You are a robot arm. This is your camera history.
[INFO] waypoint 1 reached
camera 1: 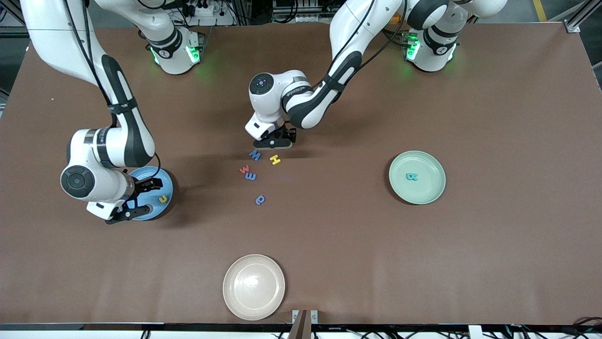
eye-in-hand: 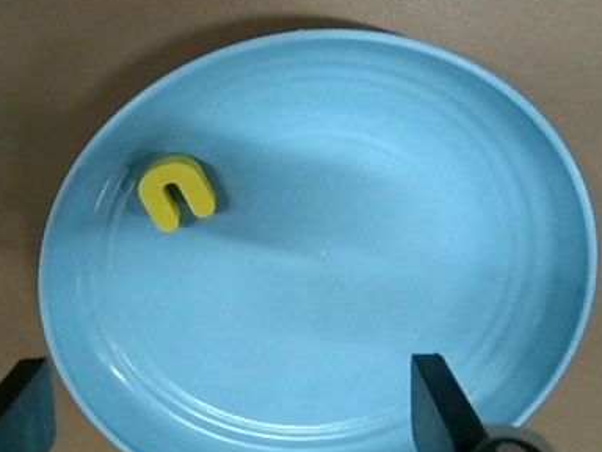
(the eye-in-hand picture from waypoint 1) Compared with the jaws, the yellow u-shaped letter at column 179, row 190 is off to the left.
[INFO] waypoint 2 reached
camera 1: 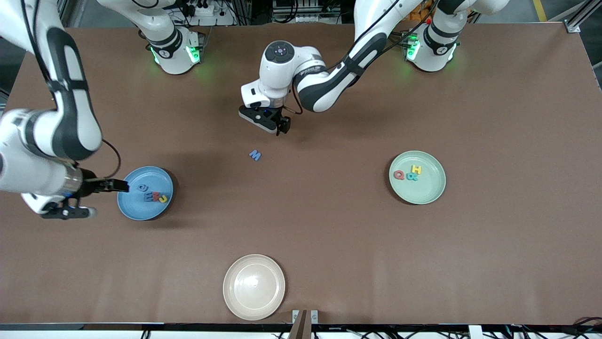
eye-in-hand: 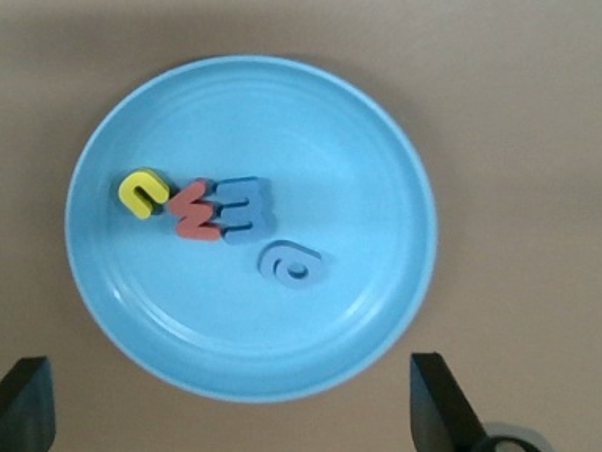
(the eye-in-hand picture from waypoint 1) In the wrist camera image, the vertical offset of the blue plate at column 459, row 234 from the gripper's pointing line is 1.7 cm up.
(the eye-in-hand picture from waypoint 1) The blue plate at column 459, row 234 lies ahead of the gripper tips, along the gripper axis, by 6.8 cm.
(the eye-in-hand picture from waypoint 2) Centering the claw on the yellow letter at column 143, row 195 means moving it 6.0 cm left and 1.0 cm up.
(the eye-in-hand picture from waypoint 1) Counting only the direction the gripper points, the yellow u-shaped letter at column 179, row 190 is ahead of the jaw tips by 5.9 cm.
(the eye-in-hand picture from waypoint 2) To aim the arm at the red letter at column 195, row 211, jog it 3.0 cm left and 0.2 cm up.
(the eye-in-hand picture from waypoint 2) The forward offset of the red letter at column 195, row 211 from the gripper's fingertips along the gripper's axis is 17.3 cm.
